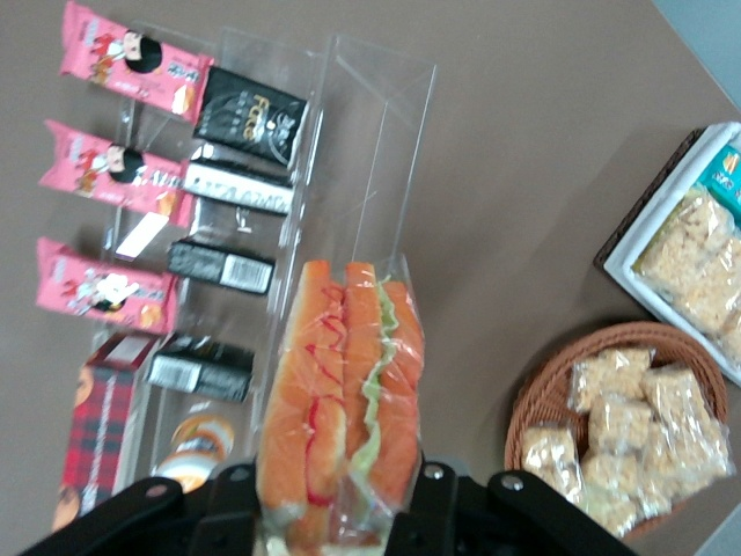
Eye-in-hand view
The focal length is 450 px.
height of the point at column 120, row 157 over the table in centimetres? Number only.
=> 6.9
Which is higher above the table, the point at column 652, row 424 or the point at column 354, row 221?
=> point at column 652, row 424
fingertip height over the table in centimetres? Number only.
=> 33.2
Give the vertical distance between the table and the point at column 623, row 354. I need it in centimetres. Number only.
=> 4.1
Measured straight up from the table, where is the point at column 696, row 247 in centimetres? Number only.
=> 7.1
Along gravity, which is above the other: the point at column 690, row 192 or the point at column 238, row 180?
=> point at column 238, row 180
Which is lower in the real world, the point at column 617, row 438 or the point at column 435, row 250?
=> point at column 435, row 250
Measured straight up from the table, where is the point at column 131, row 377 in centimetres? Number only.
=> 11.3
